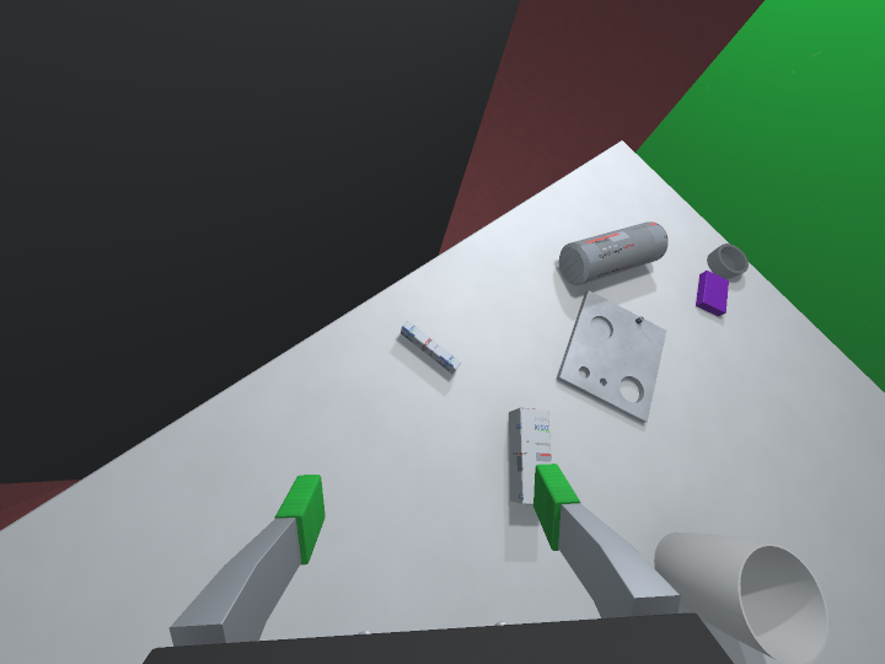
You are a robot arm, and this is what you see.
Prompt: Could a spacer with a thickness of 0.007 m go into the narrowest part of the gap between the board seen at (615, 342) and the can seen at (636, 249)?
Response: Yep

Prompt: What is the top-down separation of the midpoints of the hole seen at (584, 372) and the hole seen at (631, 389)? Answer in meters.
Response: 0.061 m

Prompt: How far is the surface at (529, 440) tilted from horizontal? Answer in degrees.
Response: 0 deg

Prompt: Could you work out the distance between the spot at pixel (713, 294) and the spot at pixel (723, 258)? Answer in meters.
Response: 0.081 m

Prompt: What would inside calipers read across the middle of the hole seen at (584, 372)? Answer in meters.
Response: 0.014 m

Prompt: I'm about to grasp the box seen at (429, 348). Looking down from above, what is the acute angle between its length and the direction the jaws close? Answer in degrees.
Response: 39 deg

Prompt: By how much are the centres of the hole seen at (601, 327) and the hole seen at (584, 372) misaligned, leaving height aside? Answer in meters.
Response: 0.066 m

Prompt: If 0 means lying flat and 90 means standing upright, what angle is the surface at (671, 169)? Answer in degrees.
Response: 90 deg

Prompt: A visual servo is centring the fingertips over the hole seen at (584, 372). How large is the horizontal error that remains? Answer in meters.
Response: 0.236 m

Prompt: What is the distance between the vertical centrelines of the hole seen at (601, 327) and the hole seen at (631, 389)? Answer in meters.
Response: 0.080 m

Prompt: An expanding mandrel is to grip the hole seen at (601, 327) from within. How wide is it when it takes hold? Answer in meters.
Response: 0.031 m

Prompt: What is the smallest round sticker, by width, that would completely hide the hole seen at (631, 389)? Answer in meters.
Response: 0.031 m

